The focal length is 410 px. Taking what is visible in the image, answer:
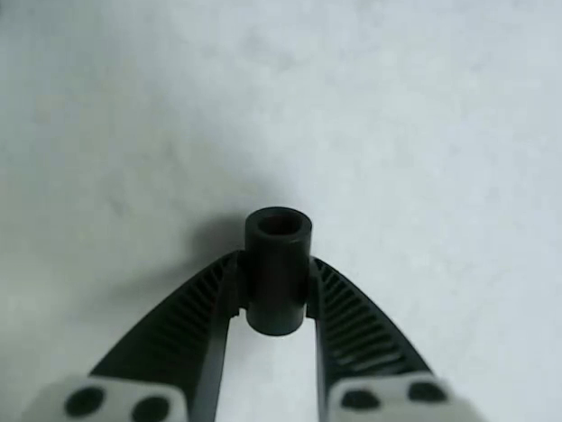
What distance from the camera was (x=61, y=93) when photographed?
120 mm

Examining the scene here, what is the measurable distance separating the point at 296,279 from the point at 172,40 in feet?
0.267

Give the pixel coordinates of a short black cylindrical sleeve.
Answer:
(279, 232)

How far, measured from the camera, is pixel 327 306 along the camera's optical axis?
0.342 feet

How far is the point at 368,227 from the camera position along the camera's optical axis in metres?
0.138

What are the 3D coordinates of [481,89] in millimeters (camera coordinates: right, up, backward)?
(70, 42, -141)

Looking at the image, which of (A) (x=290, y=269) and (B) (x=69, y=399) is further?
(A) (x=290, y=269)

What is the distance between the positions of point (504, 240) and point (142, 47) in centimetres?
13.8

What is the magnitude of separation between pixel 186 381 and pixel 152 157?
2.74 inches

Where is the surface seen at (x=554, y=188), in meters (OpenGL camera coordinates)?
(0.101, 0.008, -0.148)

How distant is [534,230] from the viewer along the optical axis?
0.484ft

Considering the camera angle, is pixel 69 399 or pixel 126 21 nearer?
pixel 69 399

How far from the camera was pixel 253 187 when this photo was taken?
0.131 meters

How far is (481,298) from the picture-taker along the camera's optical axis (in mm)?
146

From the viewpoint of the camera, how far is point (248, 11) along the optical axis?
127mm

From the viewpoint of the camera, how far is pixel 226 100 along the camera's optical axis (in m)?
0.128

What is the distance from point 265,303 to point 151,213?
0.045m

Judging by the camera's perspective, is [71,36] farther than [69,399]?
Yes
